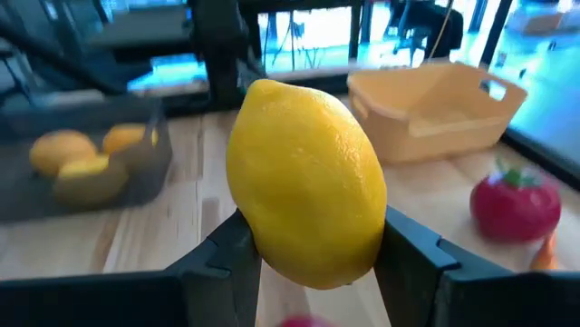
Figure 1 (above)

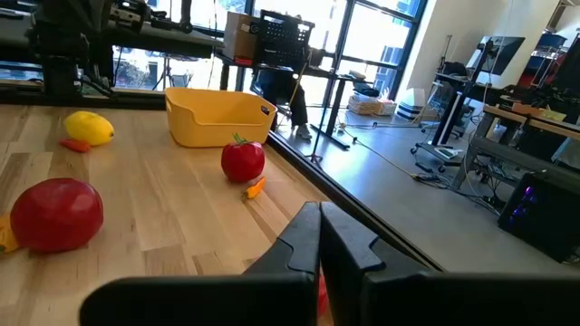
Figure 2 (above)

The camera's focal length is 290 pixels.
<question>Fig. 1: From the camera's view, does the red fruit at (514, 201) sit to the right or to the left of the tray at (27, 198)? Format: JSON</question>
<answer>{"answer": "right"}</answer>
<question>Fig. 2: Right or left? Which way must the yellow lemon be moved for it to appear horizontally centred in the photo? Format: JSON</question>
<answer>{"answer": "right"}</answer>
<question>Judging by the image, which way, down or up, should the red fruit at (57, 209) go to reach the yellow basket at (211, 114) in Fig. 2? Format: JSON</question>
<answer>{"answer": "up"}</answer>
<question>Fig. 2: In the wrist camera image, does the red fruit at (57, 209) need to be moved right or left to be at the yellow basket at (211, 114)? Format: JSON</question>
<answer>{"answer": "right"}</answer>
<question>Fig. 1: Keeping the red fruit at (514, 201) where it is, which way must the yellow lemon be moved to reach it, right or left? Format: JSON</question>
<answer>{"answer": "right"}</answer>
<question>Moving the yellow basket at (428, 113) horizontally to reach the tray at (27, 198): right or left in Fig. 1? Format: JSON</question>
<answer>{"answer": "left"}</answer>
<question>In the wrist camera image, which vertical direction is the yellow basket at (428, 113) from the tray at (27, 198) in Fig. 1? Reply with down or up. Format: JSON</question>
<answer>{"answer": "up"}</answer>
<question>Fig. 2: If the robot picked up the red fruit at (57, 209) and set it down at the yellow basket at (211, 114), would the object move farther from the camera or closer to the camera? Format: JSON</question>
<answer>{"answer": "farther"}</answer>
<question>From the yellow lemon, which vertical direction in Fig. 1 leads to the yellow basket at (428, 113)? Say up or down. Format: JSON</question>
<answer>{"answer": "up"}</answer>
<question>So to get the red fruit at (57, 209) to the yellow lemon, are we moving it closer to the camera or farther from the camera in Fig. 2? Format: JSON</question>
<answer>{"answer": "farther"}</answer>
